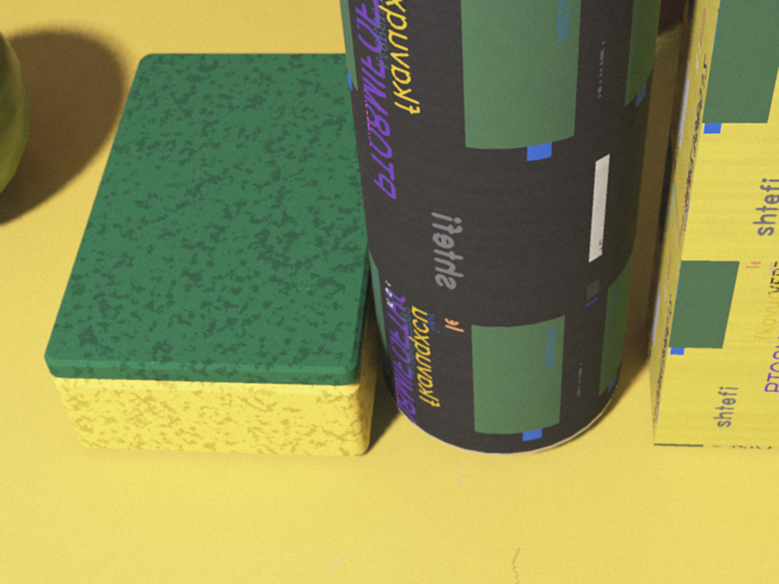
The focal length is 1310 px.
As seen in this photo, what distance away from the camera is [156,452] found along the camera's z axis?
287 mm

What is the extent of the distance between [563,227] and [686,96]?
3.3 cm

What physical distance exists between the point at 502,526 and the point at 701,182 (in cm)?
8.8

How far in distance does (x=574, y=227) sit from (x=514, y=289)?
0.054ft

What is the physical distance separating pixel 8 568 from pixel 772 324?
0.527ft

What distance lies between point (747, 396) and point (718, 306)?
29mm

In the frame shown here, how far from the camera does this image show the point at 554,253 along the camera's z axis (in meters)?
0.23

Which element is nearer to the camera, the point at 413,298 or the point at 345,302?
the point at 413,298

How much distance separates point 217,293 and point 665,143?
0.13 m

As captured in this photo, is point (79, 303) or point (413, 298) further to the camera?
point (79, 303)

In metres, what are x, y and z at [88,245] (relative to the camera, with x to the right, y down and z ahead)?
(-0.066, -0.010, 0.285)

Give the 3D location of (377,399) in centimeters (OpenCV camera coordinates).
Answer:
(-0.3, 2.4, 29.2)

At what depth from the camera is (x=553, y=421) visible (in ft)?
0.88

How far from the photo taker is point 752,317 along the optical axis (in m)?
0.24

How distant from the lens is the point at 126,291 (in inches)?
10.82

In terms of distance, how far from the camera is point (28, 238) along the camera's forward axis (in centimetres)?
33.2

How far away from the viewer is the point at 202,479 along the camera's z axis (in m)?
0.28

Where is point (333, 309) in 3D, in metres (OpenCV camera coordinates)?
(-0.012, 0.004, 0.268)

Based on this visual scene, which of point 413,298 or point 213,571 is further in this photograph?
point 213,571

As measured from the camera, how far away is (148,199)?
29.3 centimetres

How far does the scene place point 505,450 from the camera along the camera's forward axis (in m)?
0.27
